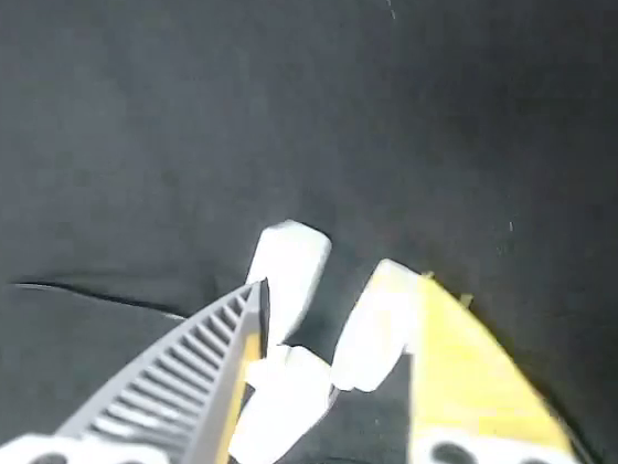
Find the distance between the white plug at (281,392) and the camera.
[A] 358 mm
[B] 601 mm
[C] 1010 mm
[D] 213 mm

[D]

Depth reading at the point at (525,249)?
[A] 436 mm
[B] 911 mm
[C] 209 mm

[C]

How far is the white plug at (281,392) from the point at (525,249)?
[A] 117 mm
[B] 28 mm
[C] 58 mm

[A]

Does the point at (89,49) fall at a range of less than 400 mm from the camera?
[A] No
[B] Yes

[B]

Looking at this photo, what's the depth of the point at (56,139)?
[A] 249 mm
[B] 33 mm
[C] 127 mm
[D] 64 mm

[A]

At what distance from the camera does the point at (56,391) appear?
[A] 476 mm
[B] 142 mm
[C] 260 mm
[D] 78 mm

[C]

